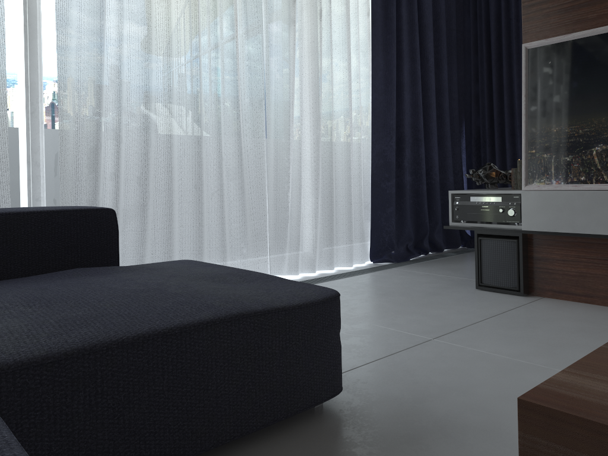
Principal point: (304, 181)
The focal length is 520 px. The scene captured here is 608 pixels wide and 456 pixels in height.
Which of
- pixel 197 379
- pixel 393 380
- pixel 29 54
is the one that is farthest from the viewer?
pixel 29 54

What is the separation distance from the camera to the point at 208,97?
2.76 m

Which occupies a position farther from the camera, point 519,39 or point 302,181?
point 519,39

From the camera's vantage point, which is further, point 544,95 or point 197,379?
point 544,95

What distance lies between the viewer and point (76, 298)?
1138 millimetres

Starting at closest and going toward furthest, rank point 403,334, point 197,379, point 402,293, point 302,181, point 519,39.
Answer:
point 197,379 < point 403,334 < point 402,293 < point 302,181 < point 519,39

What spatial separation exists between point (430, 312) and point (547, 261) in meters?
0.66

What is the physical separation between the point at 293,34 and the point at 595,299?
2059 millimetres

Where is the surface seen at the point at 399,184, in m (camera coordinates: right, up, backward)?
(0.69, -0.03, -3.79)

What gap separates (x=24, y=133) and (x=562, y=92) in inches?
94.4

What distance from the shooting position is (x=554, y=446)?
0.52 meters

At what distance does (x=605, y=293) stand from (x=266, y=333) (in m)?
1.79

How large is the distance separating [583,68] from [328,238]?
66.4 inches

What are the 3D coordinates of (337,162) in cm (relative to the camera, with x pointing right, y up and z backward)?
(22, 12, -340)

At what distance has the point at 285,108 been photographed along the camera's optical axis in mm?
3055

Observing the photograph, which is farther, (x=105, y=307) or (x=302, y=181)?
(x=302, y=181)

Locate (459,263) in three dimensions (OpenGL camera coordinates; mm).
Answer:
(1040, -550, -3511)

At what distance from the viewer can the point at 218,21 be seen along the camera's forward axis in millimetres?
2810

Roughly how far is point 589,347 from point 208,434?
4.39 ft

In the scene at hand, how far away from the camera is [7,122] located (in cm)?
215

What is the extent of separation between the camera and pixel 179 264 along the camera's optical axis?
5.80 feet

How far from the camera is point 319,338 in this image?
1256mm

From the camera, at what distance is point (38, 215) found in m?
1.62
